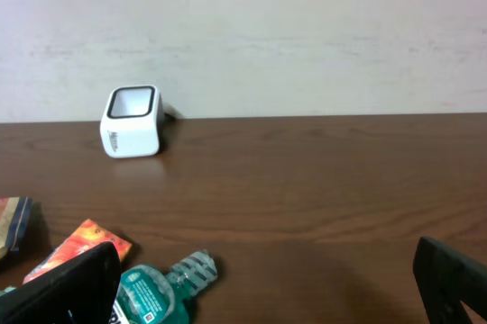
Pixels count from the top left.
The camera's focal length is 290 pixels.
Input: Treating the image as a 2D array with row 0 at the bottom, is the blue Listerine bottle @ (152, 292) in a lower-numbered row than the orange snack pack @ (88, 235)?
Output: Yes.
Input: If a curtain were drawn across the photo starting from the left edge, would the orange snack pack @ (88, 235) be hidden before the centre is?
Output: Yes.
